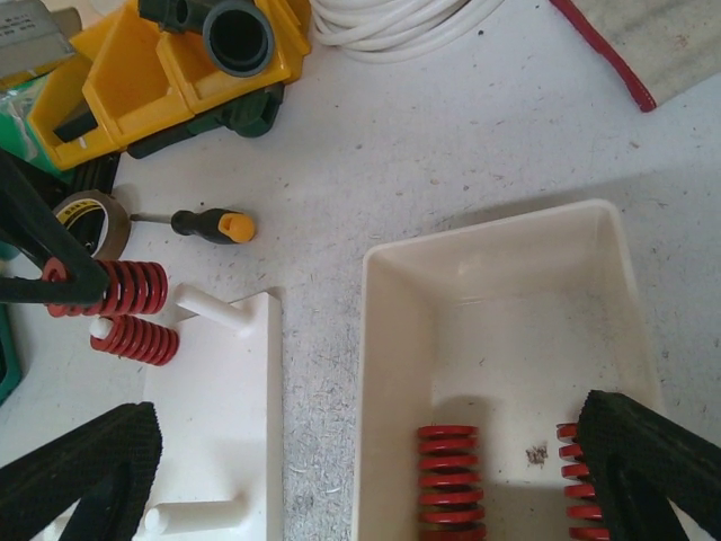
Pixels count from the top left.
How far is the small red spring located at 448,498 from where the fingertips are?
a: 173 mm
b: 122 mm
Answer: b
I want to know the distance between the gripper fingertips and the small screwdriver located at 221,225.
a: 277 mm
b: 509 mm
Answer: a
